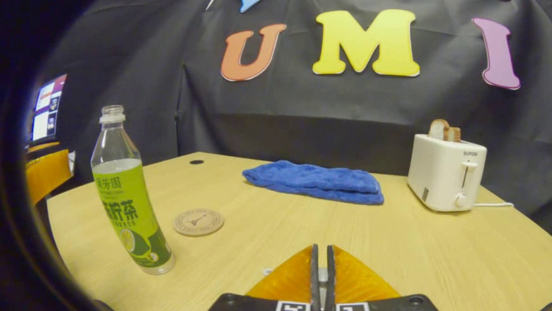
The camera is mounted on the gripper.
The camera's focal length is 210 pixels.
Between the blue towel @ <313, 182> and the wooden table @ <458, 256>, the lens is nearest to the wooden table.
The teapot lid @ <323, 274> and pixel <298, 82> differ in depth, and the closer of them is the teapot lid @ <323, 274>.
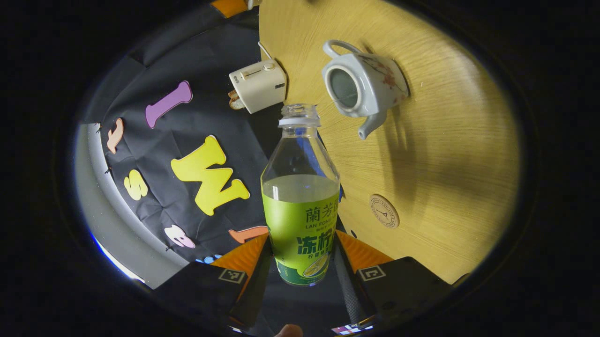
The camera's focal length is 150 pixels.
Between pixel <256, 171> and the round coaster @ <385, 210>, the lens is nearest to the round coaster @ <385, 210>.
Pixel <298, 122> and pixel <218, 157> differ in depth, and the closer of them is pixel <298, 122>.
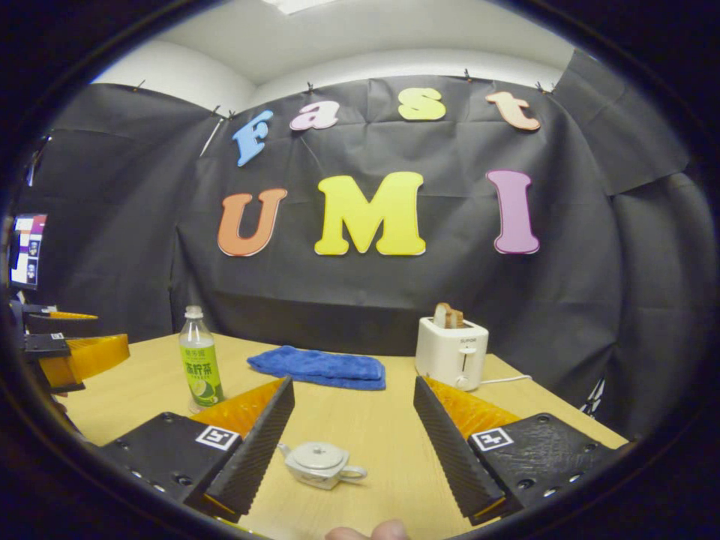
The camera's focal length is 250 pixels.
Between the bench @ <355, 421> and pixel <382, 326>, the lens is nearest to the bench @ <355, 421>.
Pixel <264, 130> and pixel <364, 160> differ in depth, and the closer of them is pixel <364, 160>.
